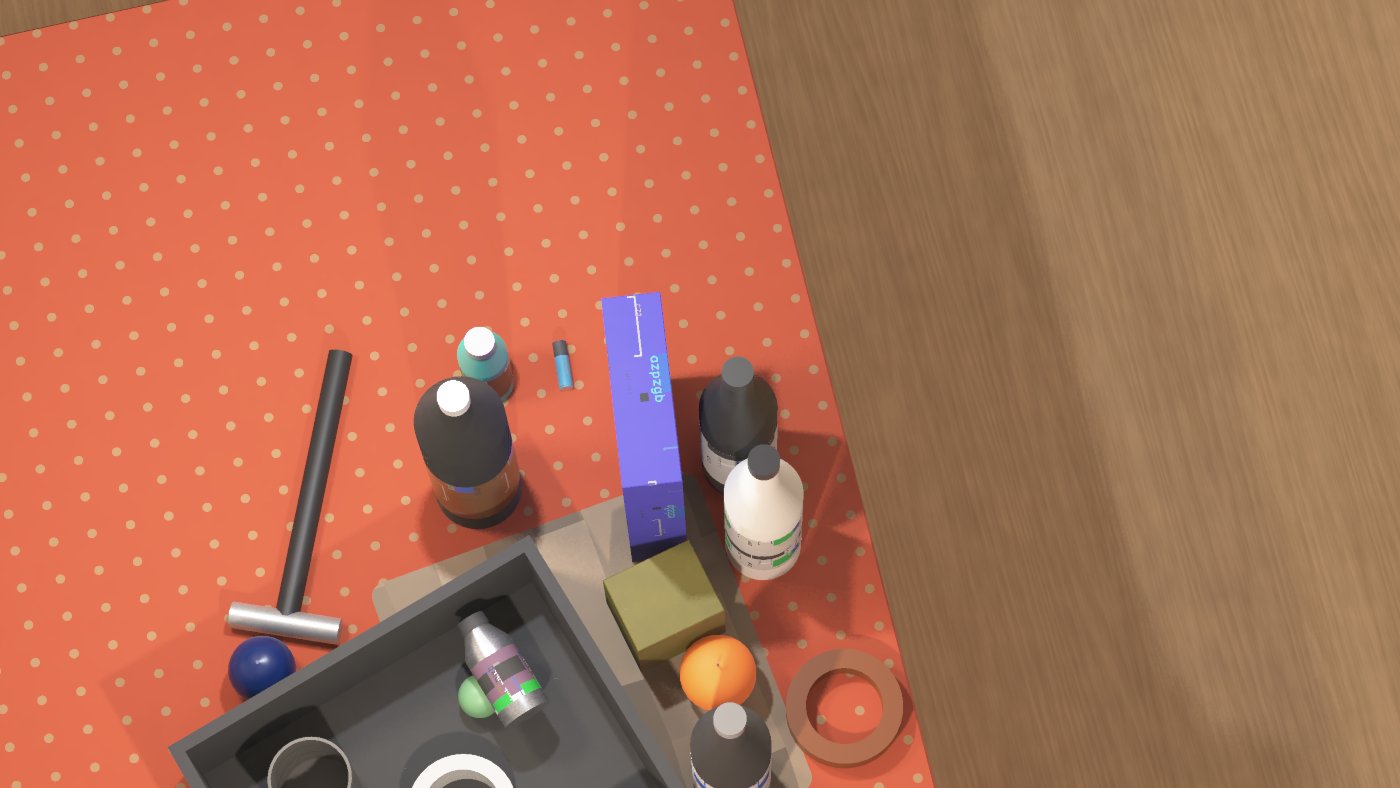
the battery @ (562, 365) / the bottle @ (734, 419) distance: 0.30 m
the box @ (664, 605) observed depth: 3.37 m
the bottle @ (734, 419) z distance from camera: 3.29 m
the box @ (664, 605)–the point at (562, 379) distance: 0.29 m
